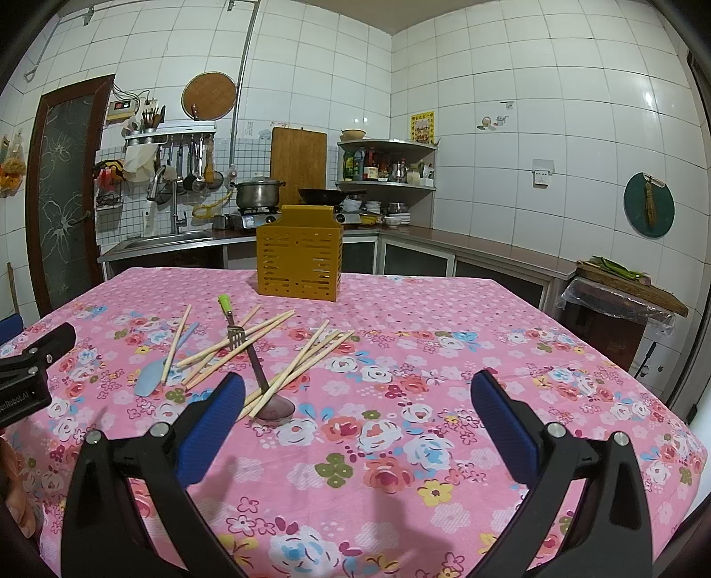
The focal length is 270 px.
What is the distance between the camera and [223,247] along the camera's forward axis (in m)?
1.123

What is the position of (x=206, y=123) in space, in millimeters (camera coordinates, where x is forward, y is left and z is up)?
(1269, 929, 1045)

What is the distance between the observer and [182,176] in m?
1.295

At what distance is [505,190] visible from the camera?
146.8cm

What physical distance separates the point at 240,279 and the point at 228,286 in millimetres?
52

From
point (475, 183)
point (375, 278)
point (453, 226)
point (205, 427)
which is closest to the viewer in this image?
point (205, 427)

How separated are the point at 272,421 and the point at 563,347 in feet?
1.385

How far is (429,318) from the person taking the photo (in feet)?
1.439

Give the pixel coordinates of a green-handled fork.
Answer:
(231, 322)

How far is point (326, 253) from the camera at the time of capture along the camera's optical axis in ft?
1.552

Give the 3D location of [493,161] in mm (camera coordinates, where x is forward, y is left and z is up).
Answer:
(1480, -898, 852)

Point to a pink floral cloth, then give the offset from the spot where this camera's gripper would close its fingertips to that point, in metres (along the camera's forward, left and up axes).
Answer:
[444,320], offset (0.309, -0.145, -0.011)

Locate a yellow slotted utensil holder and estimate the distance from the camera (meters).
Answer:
(298, 262), 0.479 meters

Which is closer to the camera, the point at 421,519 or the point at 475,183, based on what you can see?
the point at 421,519

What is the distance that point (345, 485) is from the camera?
0.157 metres

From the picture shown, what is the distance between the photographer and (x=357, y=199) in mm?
1969

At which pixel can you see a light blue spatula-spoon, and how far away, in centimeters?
(153, 376), 23.0 centimeters

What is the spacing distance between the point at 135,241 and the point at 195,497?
1544mm

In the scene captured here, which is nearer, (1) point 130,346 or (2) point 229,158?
(1) point 130,346

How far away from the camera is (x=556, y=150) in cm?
111.7

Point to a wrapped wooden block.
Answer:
(604, 297)

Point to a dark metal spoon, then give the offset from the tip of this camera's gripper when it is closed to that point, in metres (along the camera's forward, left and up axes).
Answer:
[278,407], offset (0.085, 0.068, -0.063)

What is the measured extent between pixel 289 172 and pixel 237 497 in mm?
1912
